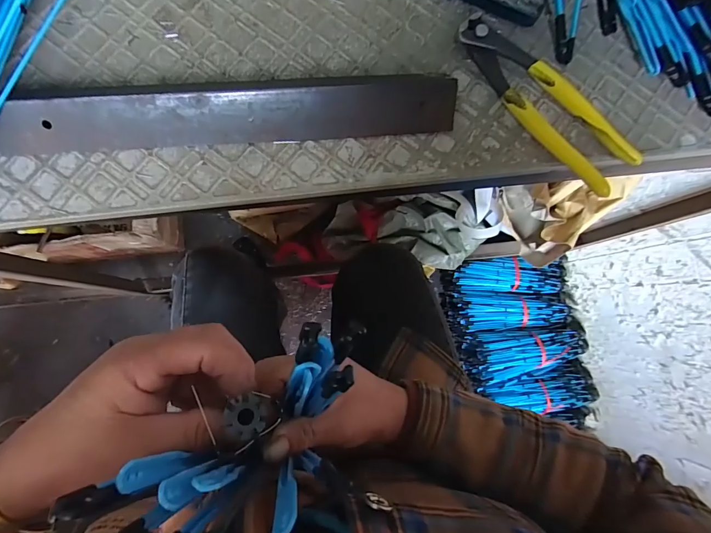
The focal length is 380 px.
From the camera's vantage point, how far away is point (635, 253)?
826 mm

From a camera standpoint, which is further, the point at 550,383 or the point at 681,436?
the point at 550,383

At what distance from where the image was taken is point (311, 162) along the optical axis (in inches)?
11.02

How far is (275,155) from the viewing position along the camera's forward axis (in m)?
0.28

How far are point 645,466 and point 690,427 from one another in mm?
639

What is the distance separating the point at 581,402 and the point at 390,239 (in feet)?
2.06

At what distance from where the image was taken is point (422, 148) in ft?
0.95

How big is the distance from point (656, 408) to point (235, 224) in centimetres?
106.3

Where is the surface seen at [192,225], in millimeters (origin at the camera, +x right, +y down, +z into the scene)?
(-444, -110, 1021)

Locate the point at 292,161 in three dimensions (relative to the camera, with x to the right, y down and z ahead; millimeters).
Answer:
(-47, -77, 279)

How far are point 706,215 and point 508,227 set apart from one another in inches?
12.67

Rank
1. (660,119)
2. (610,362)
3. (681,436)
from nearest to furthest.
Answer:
(660,119) < (681,436) < (610,362)

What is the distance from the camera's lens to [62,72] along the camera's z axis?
0.27 meters

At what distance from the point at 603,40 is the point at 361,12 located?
197mm

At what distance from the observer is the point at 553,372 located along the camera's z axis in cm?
96.1

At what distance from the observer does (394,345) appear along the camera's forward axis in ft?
1.53

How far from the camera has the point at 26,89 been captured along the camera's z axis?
0.870 feet

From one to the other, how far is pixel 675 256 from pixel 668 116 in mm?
567

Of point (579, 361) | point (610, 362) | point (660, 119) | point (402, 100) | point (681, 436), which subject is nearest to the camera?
point (402, 100)

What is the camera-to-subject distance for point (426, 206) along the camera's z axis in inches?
36.01

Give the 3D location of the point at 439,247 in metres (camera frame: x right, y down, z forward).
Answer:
(0.200, -0.045, 0.913)

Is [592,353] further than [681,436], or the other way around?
[592,353]

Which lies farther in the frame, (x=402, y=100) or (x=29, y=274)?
(x=29, y=274)
